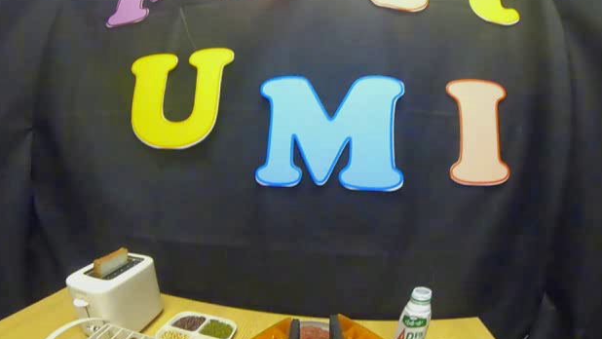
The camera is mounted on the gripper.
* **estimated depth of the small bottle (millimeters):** 481
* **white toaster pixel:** column 116, row 292
